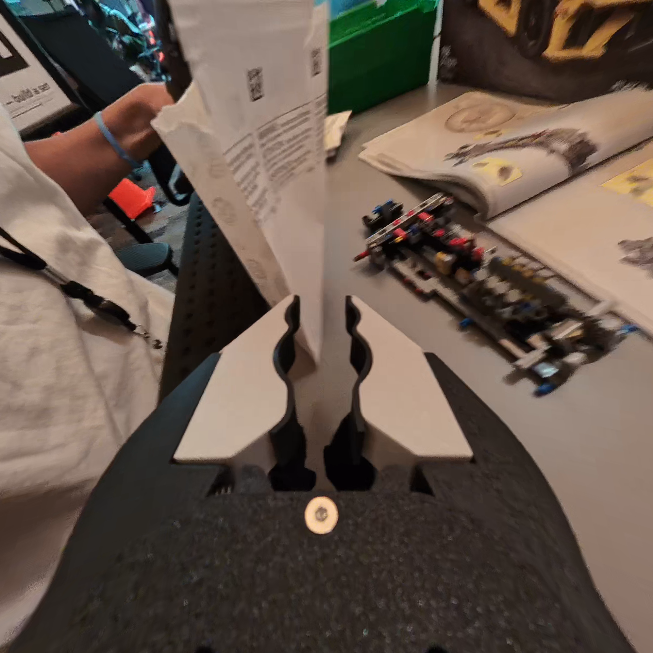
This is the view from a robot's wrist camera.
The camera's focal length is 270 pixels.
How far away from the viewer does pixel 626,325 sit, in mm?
182 mm
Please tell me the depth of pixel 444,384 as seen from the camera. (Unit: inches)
3.2 in
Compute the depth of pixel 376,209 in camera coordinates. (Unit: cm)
28.3 cm
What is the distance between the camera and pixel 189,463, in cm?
6.2 cm
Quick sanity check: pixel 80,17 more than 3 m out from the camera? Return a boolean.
False
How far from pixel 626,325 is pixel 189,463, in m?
0.261 m
